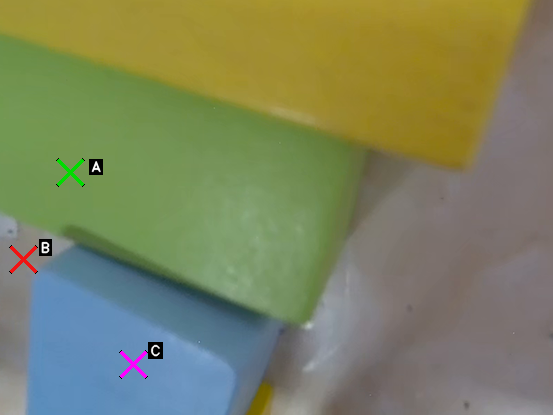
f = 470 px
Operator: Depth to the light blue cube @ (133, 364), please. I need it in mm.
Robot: 64
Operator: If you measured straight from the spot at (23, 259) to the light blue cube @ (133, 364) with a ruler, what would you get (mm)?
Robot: 57
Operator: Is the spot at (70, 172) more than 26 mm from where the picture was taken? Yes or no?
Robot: Yes.
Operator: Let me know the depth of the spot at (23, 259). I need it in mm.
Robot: 108
